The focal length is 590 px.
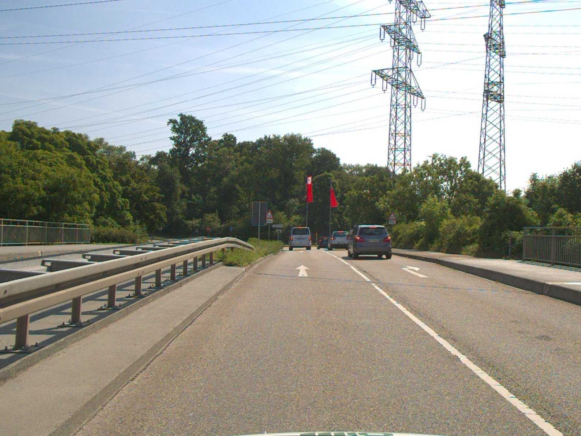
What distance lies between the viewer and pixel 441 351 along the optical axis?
6997 mm

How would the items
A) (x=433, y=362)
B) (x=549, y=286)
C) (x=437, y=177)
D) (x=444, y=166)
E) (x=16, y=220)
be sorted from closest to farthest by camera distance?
(x=433, y=362) < (x=549, y=286) < (x=16, y=220) < (x=444, y=166) < (x=437, y=177)

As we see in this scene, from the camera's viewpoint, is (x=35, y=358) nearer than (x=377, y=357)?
Yes

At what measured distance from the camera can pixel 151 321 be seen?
26.7ft

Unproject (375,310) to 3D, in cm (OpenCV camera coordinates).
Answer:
(150, 157, 1034)

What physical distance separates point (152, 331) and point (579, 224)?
738 inches

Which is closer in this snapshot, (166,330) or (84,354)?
(84,354)

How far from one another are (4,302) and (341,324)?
5.37 m

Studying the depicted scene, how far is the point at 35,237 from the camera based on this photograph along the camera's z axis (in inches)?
1219

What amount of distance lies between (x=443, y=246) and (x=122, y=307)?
28158 millimetres

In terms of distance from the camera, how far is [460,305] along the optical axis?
11.0 meters

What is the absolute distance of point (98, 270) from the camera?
632cm

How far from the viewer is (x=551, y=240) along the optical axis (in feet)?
63.5

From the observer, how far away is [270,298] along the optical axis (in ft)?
39.7

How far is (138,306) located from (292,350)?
2.92m

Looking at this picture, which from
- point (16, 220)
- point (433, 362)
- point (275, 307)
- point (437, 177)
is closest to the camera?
point (433, 362)

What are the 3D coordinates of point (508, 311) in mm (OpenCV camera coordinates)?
(3841, 1572, 10201)

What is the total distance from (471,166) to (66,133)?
127 feet

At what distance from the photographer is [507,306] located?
1075 cm

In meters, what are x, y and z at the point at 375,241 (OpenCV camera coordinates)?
(3.79, 0.98, 25.94)

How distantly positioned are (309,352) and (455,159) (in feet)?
178

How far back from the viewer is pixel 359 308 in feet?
34.7

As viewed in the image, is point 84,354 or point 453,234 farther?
point 453,234
